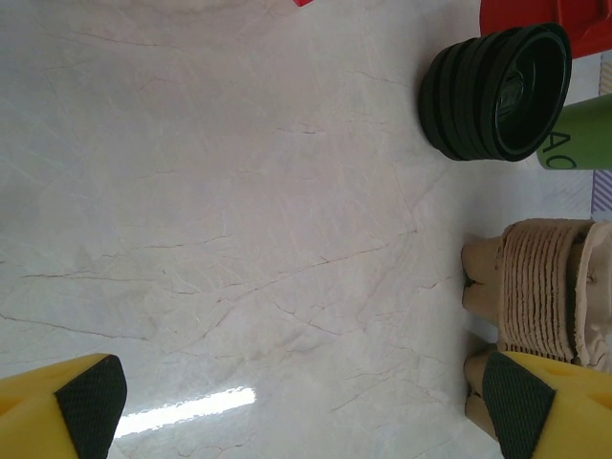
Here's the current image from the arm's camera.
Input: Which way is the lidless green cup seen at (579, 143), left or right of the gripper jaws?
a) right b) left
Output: a) right
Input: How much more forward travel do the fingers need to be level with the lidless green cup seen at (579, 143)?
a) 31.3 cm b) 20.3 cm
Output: a) 31.3 cm
